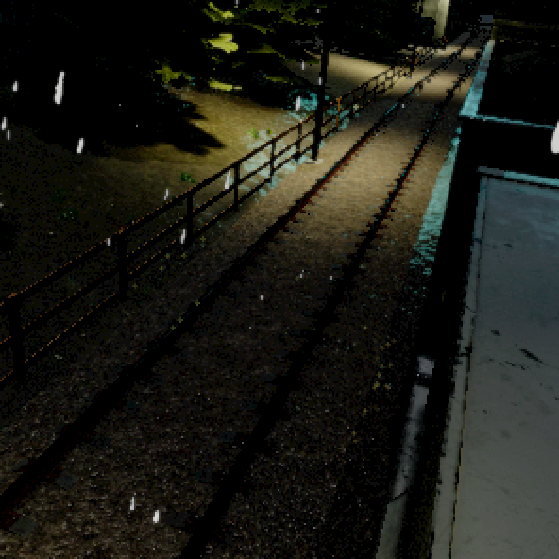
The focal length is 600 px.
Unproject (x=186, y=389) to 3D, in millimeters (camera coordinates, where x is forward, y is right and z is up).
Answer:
(8740, -1327, -1542)

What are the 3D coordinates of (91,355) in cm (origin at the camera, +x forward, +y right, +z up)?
(944, -288, -114)

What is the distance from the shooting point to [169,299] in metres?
11.1

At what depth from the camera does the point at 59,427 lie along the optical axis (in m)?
7.86

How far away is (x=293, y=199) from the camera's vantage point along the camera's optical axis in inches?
636

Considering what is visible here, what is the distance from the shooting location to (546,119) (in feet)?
22.6

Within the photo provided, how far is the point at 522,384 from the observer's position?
2412 millimetres

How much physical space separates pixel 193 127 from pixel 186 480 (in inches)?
557

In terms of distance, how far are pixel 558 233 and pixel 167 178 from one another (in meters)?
12.5

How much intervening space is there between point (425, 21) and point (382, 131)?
43.3 metres

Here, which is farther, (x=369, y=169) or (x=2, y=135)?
(x=369, y=169)

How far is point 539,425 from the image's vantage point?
2194 mm

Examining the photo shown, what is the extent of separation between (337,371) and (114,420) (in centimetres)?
336

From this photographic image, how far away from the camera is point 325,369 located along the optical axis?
30.8ft

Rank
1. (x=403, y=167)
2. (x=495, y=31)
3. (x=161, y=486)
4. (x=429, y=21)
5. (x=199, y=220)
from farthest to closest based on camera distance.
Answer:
(x=429, y=21), (x=403, y=167), (x=495, y=31), (x=199, y=220), (x=161, y=486)

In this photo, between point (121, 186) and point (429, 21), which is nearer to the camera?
point (121, 186)

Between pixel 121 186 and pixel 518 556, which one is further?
pixel 121 186

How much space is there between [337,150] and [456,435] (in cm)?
1981

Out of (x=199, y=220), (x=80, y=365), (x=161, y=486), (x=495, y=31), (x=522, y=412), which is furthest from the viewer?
(x=495, y=31)

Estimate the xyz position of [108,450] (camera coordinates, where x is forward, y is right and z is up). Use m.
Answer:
(7.59, -2.09, -2.07)

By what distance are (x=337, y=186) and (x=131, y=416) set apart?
11.0 m

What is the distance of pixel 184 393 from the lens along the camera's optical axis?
866cm

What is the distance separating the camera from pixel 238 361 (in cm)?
944
